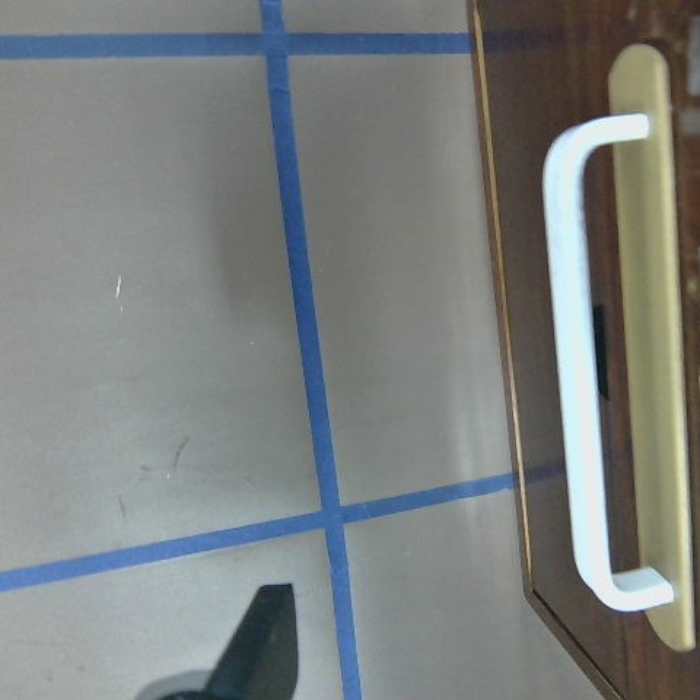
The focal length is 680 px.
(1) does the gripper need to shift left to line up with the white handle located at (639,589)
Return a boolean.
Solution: False
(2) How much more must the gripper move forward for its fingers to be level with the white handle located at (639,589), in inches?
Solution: About 2.7 inches
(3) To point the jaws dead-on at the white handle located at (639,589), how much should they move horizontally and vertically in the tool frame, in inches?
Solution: Right by 2.1 inches, down by 1.2 inches
